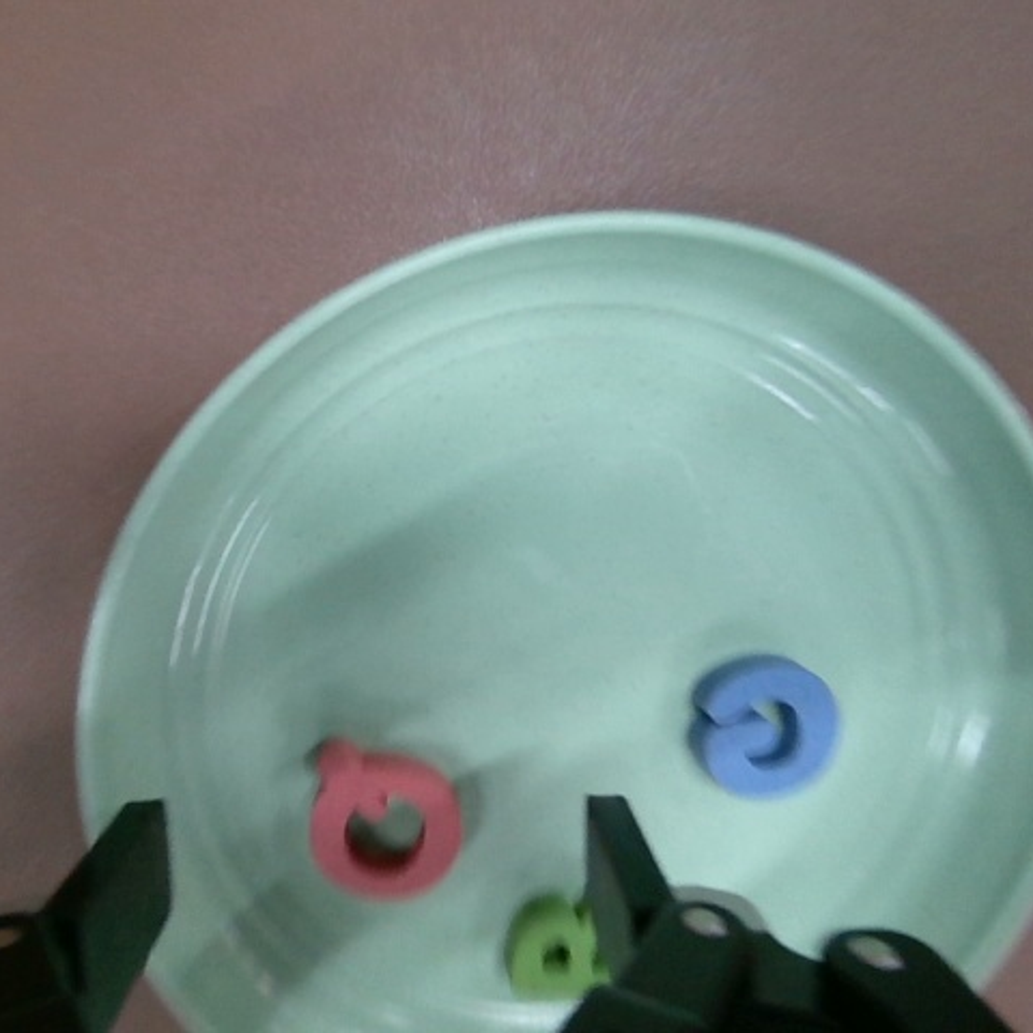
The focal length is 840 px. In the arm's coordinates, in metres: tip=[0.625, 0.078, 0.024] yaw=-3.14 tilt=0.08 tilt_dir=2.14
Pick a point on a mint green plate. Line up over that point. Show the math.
Mint green plate: at (577, 461)
Spot straight below the gripper: (376, 788)
Error right in the image ≈ 0.043 m
Error up in the image ≈ 0.069 m
Image right, in the arm's axes = (cos(yaw), sin(yaw)) = (cos(-3.14), sin(-3.14)) = (-1.000, -0.002)
Image up, in the arm's axes = (-sin(yaw), cos(yaw)) = (0.002, -1.000)
Move = error right · image right + error up · image up = 0.043 · (-1.000, -0.002) + 0.069 · (0.002, -1.000) = (-0.043, -0.069) m
Target = tip + move = (0.625, 0.078) + (-0.043, -0.069) = (0.582, 0.009) m
Length of the move = √((-0.043)² + (-0.069)²) = 0.081 m
Lined up before the move (within 0.02 m)? 0.081 ≥ 0.02, so no
